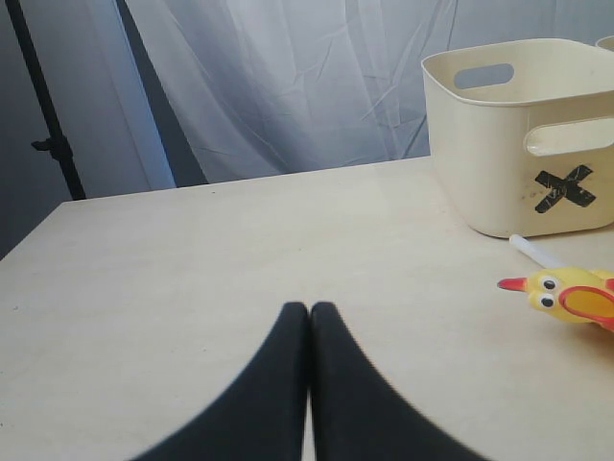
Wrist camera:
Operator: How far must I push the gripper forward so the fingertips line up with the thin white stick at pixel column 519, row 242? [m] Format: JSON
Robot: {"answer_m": 0.315}
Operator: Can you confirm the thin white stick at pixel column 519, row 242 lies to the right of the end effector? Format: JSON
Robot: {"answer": true}
